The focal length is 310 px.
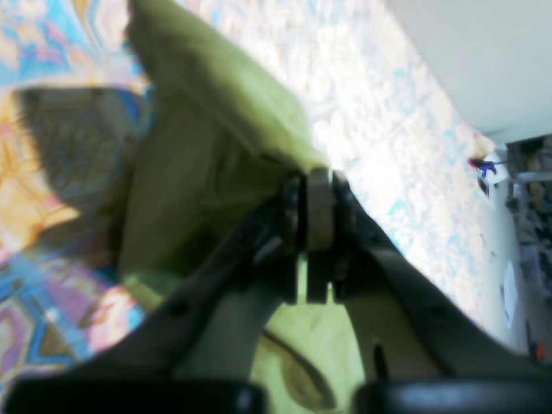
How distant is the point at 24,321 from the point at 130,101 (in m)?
0.150

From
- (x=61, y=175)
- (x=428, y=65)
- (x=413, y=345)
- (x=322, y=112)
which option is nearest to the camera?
(x=413, y=345)

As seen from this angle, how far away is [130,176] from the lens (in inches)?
9.00

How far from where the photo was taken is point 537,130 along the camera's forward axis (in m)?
0.770

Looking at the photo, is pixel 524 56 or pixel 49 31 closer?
pixel 49 31

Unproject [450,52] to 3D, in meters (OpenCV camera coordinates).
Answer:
(0.365, -0.325, 0.613)

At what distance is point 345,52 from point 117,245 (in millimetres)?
392

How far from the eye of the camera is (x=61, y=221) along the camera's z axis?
20.0cm

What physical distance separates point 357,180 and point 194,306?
38.1 centimetres

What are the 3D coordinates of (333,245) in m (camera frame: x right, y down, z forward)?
(0.018, 0.012, 0.096)

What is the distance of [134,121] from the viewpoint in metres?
0.236

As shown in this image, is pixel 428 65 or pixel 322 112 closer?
pixel 322 112

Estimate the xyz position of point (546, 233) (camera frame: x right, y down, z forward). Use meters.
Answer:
(1.282, 0.127, 1.318)

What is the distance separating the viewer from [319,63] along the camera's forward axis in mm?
396

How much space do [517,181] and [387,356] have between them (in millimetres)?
1505

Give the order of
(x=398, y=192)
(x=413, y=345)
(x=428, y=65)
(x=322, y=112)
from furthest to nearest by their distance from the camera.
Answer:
1. (x=428, y=65)
2. (x=398, y=192)
3. (x=322, y=112)
4. (x=413, y=345)

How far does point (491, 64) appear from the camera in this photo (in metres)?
0.614

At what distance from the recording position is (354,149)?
0.423m

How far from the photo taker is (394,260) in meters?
0.076

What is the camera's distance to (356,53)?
46.2 cm

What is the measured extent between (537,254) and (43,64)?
1649 millimetres

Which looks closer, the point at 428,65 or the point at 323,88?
the point at 323,88

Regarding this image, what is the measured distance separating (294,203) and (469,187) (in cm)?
85.5
